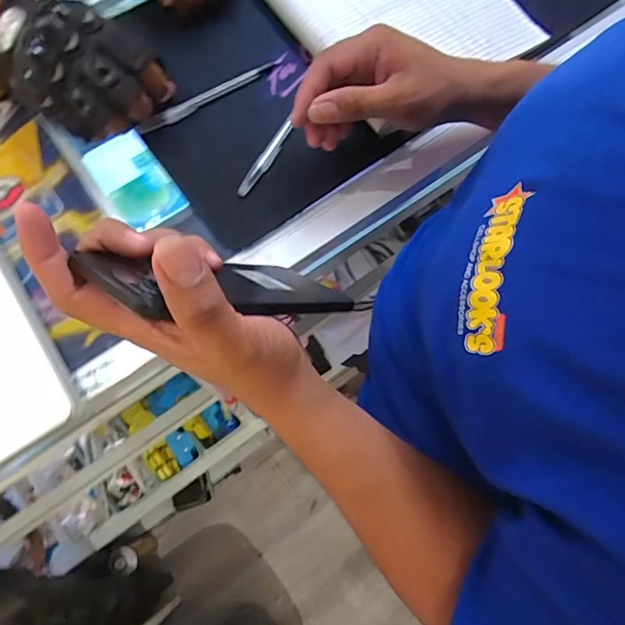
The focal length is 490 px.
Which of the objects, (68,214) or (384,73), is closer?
(384,73)

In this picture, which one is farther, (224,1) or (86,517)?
(86,517)

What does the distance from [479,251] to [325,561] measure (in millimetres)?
1234

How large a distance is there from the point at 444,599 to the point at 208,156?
39.3cm

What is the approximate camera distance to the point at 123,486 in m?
0.99

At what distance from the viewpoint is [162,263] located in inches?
7.88

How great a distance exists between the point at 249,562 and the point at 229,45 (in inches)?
48.18

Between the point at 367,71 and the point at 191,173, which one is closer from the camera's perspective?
the point at 367,71

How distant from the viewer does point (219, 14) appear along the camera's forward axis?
483 millimetres

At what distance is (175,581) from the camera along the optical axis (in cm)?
121.0

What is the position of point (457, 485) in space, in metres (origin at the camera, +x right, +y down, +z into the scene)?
(0.098, 0.118, 0.332)

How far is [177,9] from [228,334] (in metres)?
0.40

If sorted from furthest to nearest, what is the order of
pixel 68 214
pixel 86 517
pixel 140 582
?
pixel 140 582 → pixel 86 517 → pixel 68 214

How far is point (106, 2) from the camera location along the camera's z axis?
1.693 ft

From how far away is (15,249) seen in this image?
41.1cm

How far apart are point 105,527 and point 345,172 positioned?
910 mm

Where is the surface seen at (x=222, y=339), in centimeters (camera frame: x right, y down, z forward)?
(-4.1, 1.2, 22.2)

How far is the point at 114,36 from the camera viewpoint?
1.287 ft

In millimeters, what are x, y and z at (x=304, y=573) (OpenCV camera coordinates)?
(-21, 678, 1268)

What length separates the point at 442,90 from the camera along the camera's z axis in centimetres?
36.0

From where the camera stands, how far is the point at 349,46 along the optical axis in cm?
35.3

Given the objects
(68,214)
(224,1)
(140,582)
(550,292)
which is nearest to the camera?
(550,292)

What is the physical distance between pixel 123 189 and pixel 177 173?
0.26 m
